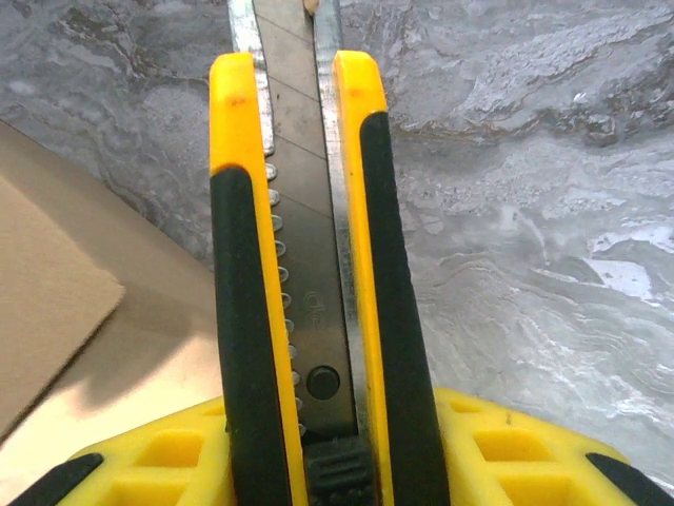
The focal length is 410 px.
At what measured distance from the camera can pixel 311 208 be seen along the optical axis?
2.92 inches

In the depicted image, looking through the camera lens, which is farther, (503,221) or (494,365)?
(503,221)

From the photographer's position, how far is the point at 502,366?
0.228m

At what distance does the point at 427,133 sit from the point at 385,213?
238 millimetres

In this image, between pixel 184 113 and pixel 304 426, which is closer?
pixel 304 426

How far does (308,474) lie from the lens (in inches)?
2.59

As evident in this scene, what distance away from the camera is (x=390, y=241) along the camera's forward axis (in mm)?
65

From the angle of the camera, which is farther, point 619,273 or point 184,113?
point 184,113

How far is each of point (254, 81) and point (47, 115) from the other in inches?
15.47

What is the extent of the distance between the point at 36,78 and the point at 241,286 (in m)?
0.446

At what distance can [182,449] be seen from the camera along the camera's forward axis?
6.8 cm

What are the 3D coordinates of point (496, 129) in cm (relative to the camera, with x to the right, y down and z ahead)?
(10.6, -8.4, 27.5)

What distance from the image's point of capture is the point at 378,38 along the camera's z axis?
1.047 ft

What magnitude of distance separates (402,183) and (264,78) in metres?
0.210

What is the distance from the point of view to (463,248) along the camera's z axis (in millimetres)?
253

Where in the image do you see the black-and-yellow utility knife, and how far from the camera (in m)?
[298,264], 0.074 m

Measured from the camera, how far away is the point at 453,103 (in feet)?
0.944

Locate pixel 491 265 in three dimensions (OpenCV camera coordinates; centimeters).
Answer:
(9.2, 0.7, 24.7)
